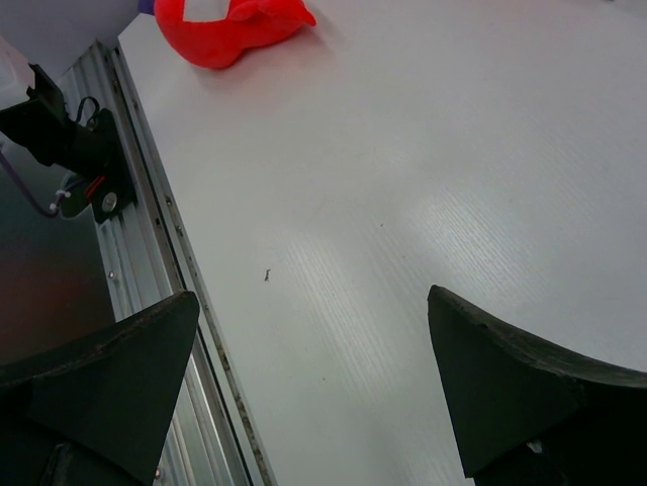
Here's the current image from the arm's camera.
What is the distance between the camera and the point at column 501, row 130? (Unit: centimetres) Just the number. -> 32.9
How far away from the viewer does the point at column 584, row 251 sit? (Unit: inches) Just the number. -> 10.9
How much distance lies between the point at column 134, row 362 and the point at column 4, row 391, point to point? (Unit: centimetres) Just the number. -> 4.0
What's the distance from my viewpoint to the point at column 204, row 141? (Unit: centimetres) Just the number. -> 49.4
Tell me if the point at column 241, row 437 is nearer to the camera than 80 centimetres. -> yes
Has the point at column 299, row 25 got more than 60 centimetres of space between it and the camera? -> no
